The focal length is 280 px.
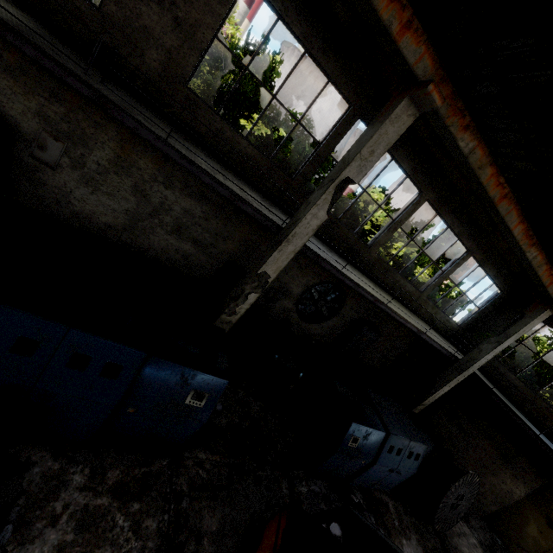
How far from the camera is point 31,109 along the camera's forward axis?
6398 millimetres

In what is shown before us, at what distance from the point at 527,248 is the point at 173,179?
10.5 m

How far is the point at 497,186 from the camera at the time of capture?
264 inches

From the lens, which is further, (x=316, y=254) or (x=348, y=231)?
(x=348, y=231)

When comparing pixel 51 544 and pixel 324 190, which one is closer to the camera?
pixel 51 544

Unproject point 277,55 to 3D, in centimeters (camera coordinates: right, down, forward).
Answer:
(7, -1229, 1540)

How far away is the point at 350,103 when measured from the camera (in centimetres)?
785

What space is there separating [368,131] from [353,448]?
7.34 m

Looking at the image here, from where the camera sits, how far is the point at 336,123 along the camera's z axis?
805 cm

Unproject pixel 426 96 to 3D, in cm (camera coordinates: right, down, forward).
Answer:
(270, -325, 498)

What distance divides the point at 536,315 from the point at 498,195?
6.33 meters

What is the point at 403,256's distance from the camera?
17219 millimetres

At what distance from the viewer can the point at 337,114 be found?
69.3 metres

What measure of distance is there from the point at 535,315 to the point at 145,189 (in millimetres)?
14078

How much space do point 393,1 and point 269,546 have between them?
28.4 feet

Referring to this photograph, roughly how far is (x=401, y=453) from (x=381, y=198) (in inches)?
566

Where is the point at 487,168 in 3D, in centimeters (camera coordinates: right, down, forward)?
(489, -249, 640)

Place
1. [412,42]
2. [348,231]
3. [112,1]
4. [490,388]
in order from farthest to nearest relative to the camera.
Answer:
[490,388] → [348,231] → [112,1] → [412,42]

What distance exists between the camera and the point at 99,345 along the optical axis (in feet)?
12.4

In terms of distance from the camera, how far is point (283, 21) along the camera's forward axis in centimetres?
660

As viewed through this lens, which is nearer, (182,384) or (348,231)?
(182,384)

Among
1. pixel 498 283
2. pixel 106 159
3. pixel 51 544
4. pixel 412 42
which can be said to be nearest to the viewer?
pixel 51 544

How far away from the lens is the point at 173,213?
833 cm
